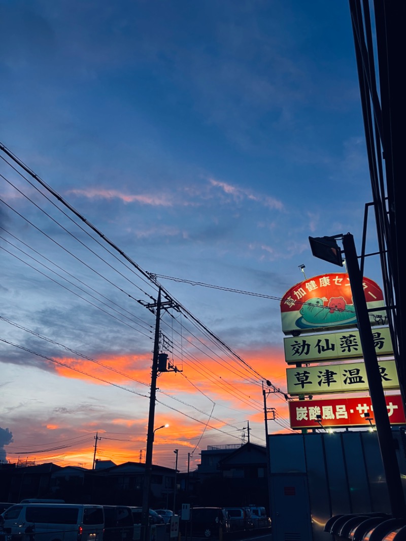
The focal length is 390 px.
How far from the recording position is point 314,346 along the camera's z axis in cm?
2292

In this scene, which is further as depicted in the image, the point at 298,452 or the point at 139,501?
the point at 139,501

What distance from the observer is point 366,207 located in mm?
7062

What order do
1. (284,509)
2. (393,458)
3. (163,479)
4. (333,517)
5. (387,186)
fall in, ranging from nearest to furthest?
(387,186), (393,458), (333,517), (284,509), (163,479)

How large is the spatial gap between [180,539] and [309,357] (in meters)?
13.1

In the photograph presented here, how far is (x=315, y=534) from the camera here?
690 inches

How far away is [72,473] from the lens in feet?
176

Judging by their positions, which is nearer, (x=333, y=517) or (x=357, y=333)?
(x=333, y=517)

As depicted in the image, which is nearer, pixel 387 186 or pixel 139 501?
pixel 387 186

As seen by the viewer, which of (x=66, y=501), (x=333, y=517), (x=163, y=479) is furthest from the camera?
(x=163, y=479)

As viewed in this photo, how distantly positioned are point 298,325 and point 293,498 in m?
9.34

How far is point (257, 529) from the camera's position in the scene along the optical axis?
34.0 metres

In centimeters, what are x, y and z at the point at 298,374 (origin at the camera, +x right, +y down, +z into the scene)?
(545, 594, 2258)

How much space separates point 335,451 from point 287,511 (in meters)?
3.51

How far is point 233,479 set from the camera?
5741cm

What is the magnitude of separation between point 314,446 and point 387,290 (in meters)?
12.6

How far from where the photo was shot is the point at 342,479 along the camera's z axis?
58.1 ft

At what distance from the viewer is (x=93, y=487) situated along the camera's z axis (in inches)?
1980

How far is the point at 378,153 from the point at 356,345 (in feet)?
63.7

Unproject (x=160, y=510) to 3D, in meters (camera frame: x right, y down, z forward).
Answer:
(-4.47, 25.28, 41.56)

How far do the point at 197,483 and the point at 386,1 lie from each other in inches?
2823

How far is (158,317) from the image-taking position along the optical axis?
84.9ft

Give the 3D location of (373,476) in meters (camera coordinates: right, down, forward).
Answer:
(7.48, 9.06, 17.31)
